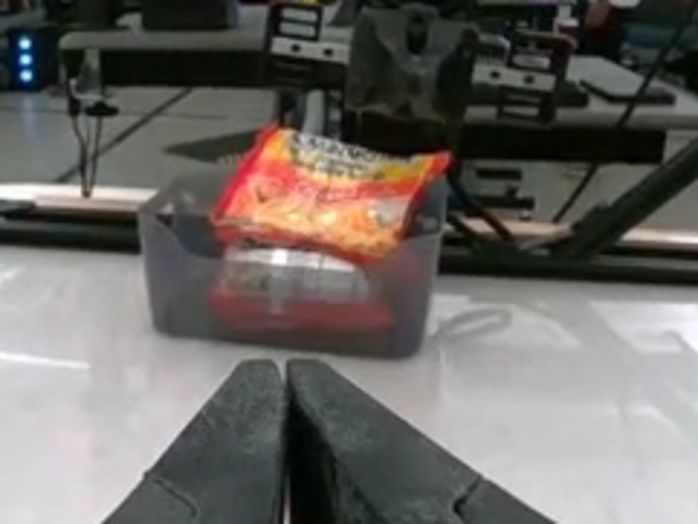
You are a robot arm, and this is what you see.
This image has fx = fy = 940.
How far do you reckon the grey translucent bin near (296, 305) is from the orange-red packets near (322, 198) (millimeters)? Roughly is fine.
Somewhere around 83 millimetres.
Along the viewing direction, how far away is the surface at (392, 91) (millimeters)? Roughly is fine.
Looks like 546 millimetres.
Of the grey translucent bin near (296, 305) and the surface at (154, 33), which is a longer way from the camera?
The surface at (154, 33) is the more distant one.
how far is it the surface at (256, 39) to the surface at (392, 91)
Answer in millimeters. Roughly is fine.
roughly 640 millimetres
What is the depth value of the orange-red packets near (322, 198) (millimeters)? Roughly is fine.
Estimated at 641 millimetres.
Taking 2400 millimetres as the threshold, is the surface at (97, 47) beyond it from the camera?
No.
Depth of the surface at (265, 427) from the viewer (millimeters)? Roughly is fine.
That's 86 millimetres.
Distance between the surface at (241, 398) and the surface at (265, 427) please
Answer in millimeters. Roughly is fine.
Somewhere around 8 millimetres.
